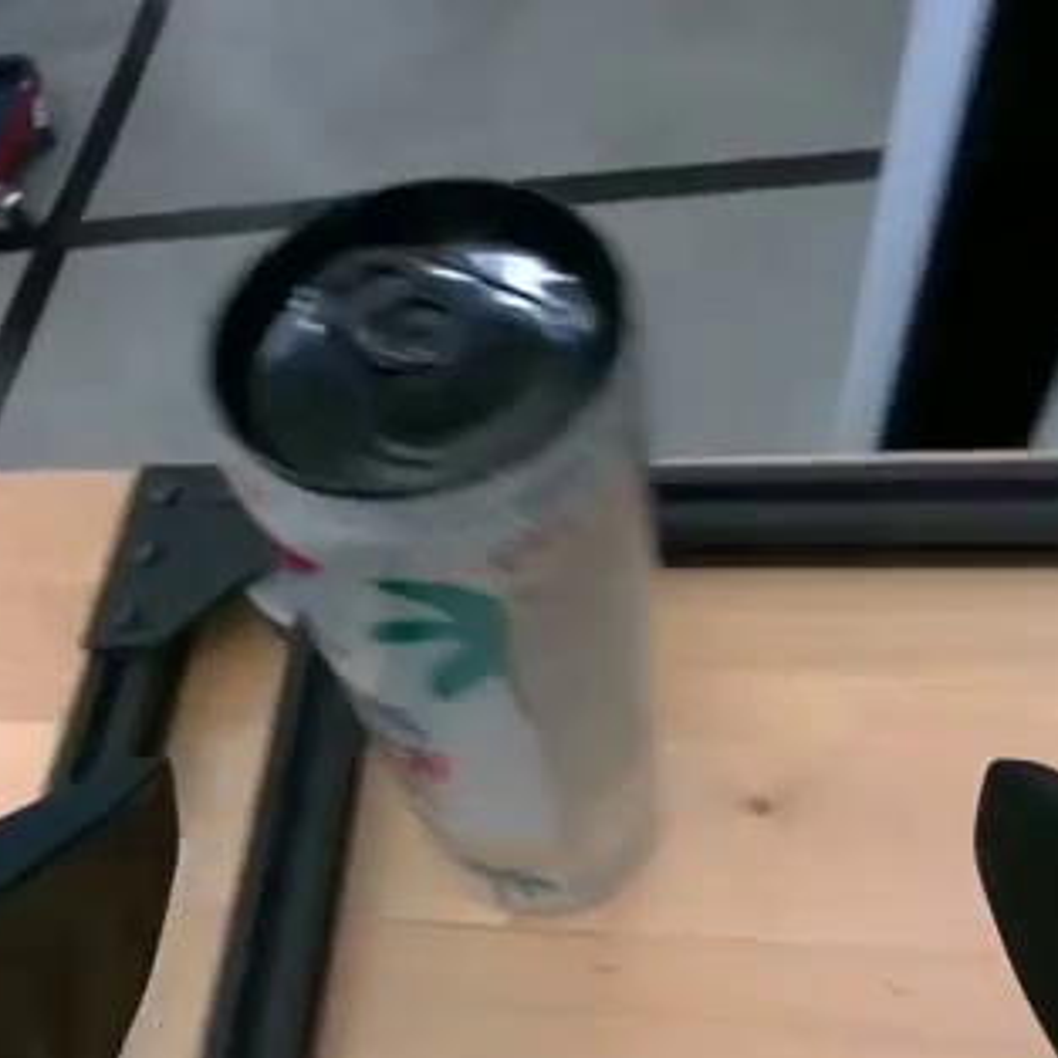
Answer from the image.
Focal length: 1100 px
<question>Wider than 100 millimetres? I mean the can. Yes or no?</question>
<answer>No.</answer>
